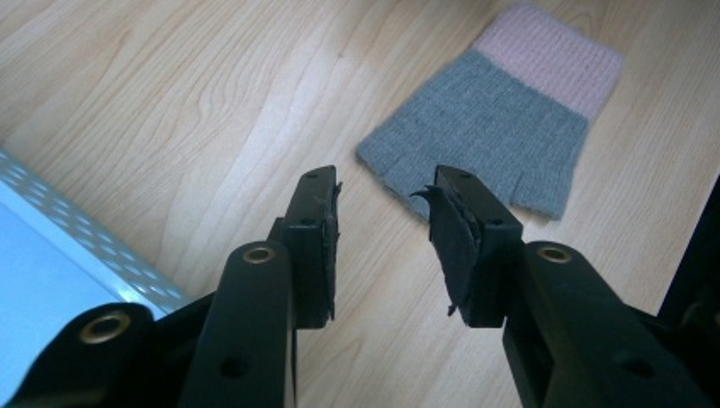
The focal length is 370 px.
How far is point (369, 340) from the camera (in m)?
0.185
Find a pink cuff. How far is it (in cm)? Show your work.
Position in the image: (559, 62)
Endpoints: (493, 24), (610, 90)
Size in the image = √((610 − 493)² + (90 − 24)²) = 134 px
Physical size ≈ 8.8 cm
Depth = focal length × physical size ÷ size in the image = 370 × 8.8 ÷ 134 = 24.3 cm
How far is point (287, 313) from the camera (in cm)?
6.2
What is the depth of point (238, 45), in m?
0.236
